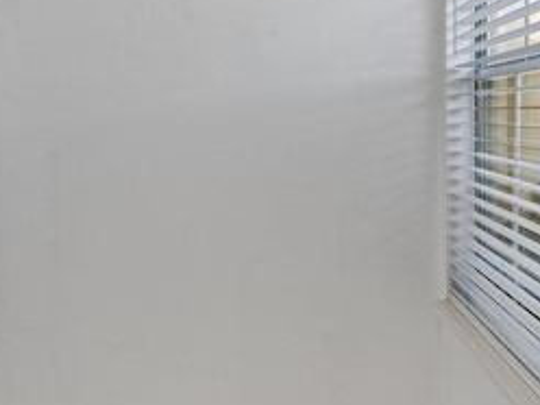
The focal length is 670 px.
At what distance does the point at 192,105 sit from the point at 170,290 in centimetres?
60

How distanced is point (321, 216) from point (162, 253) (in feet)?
1.73

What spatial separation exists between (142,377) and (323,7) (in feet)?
4.36

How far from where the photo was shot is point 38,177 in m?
2.20

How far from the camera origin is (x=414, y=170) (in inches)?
83.9

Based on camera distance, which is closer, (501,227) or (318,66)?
(501,227)

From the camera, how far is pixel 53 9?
83.6 inches

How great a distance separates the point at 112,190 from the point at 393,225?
0.91 m

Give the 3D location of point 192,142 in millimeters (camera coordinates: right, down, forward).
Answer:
(-248, -201, 2163)

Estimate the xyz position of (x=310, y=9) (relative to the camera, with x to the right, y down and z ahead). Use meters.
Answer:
(0.13, -0.62, 2.08)

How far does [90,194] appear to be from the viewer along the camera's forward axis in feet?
7.21

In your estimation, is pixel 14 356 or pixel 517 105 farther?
pixel 14 356

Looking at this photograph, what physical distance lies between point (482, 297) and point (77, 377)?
51.6 inches

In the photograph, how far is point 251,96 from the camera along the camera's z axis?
213 centimetres

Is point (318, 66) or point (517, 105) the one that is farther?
point (318, 66)

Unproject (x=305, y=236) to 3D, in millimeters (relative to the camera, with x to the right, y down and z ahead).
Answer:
(119, 100, 2178)

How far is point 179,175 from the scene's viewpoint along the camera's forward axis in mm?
2180

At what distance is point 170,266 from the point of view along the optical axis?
2216 mm

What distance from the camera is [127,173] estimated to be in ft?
7.17

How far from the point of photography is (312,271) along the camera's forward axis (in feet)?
7.18

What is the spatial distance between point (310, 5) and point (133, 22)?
0.57 m
